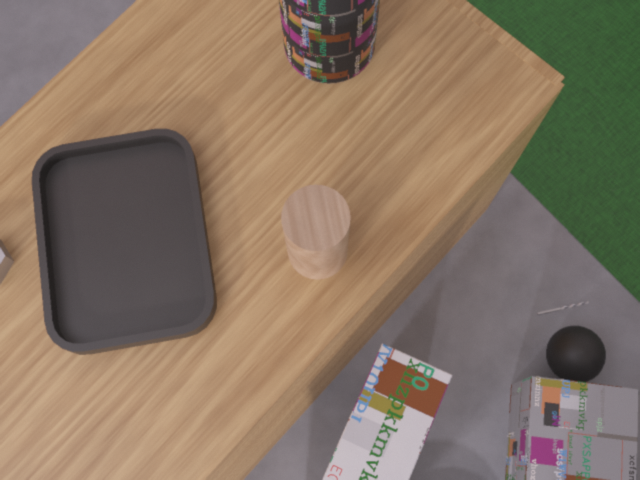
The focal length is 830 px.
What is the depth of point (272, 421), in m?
0.622
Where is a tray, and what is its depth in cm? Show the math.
Pixel: (122, 242)
Edges: (105, 137), (136, 346)
Size in the image = √((136 − 105)² + (346 − 137)²) = 211 px
Real size ≈ 14.6 cm
Depth = focal length × real size / size in the image = 830 × 14.6 / 211 = 57.4 cm
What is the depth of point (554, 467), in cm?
72.9
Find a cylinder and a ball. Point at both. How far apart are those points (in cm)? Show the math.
Cylinder: pixel (316, 231), depth ≈ 48.6 cm
Ball: pixel (575, 354), depth ≈ 79.2 cm
Offset in the image plane ≈ 27.0 cm
Depth offset = 79.2 − 48.6 = 30.6 cm
Straight-line distance = √(offset in the image plane² + depth offset²) = √(27.0² + 30.6²) = 40.8 cm
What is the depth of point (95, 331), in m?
0.548
